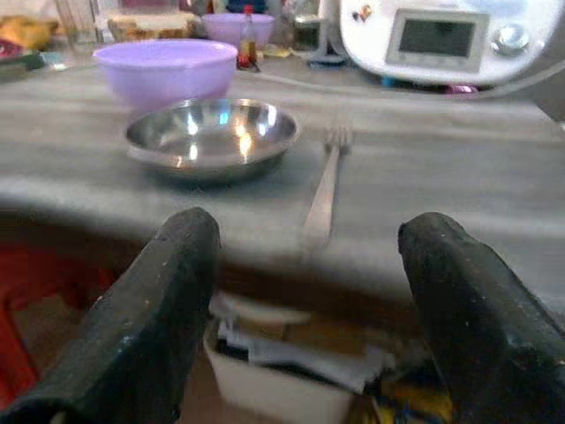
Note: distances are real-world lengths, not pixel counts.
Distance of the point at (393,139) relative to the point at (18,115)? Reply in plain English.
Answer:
The straight-line distance between the point at (18,115) and the point at (393,139) is 15 inches.
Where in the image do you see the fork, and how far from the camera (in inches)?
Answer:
(324,187), 10 inches
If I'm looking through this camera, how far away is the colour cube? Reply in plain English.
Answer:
I can't see the colour cube here.
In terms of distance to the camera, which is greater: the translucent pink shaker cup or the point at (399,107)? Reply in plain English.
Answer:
This photo doesn't show any translucent pink shaker cup.
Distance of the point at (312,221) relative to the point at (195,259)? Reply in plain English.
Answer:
The real-world distance between the point at (195,259) and the point at (312,221) is approximately 6 inches.
